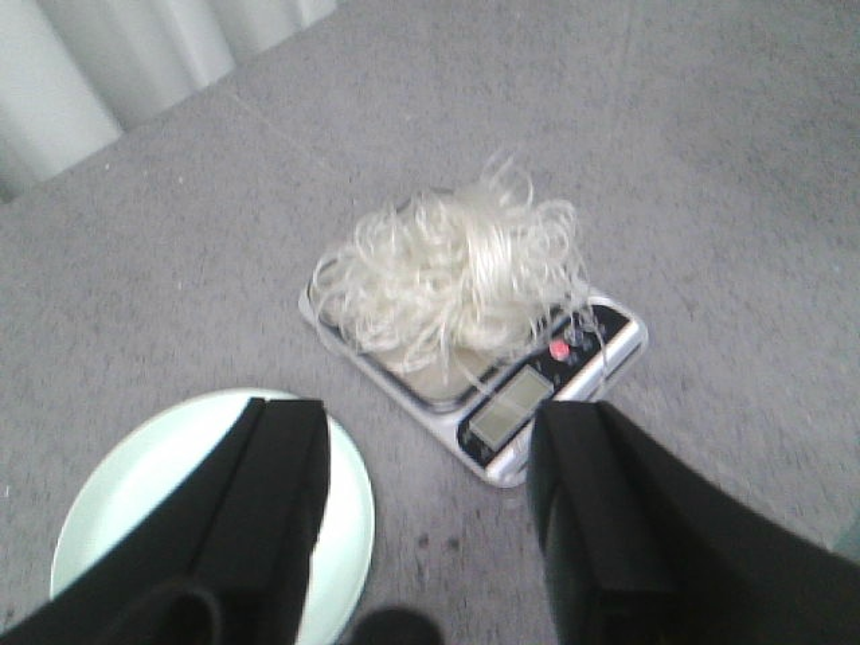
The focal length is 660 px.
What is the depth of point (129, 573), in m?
0.071
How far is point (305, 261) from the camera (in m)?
0.512
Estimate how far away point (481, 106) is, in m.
0.598
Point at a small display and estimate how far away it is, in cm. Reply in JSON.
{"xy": [503, 415], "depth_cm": 39.6}
